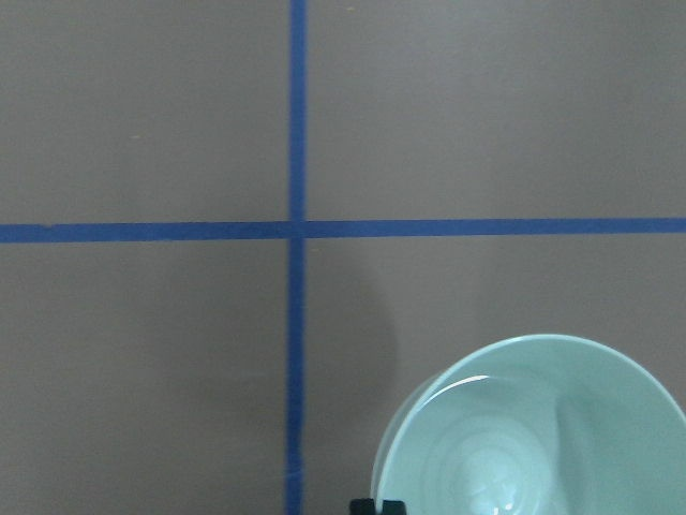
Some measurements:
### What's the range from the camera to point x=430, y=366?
29 centimetres

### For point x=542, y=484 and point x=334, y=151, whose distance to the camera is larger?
point x=334, y=151

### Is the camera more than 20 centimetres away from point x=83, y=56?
yes

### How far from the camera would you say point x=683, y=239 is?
32 centimetres

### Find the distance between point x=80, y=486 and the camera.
26 centimetres

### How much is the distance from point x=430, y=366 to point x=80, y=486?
20 centimetres

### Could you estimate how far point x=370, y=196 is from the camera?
29 centimetres

